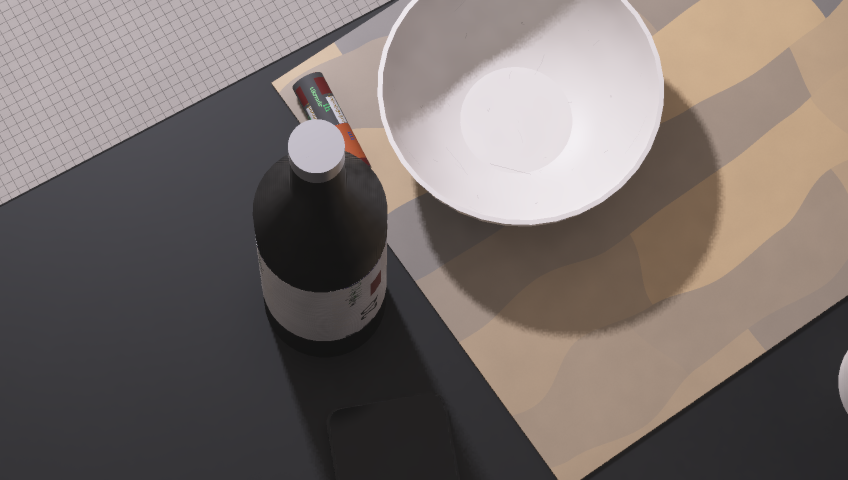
Q1. What's the depth of the bowl at (520, 103) in this frame? Measure in m. A rough figure will do.
A1. 1.9 m

Q2. What's the depth of the point at (579, 205) in this frame? Measure in m. A rough figure will do.
A2. 1.8 m

Q3. What's the depth of the point at (479, 71) in this frame? Measure in m. A rough figure will do.
A3. 1.9 m

Q4. What's the depth of the bottle at (321, 244) in this frame? Measure in m. A rough figure will do.
A4. 1.7 m

Q5. What's the depth of the point at (567, 144) in this frame? Measure in m. A rough figure will do.
A5. 1.9 m

Q6. What's the depth of the point at (406, 378) in this frame? Measure in m. A rough figure will do.
A6. 1.9 m

Q7. Estimate how far from the lens the point at (364, 3) is. Measure in m. A rough figure will do.
A7. 2.6 m

Q8. what is distance of the point at (37, 64) to the camera
Measure in m. A rough figure will do.
A8. 2.6 m

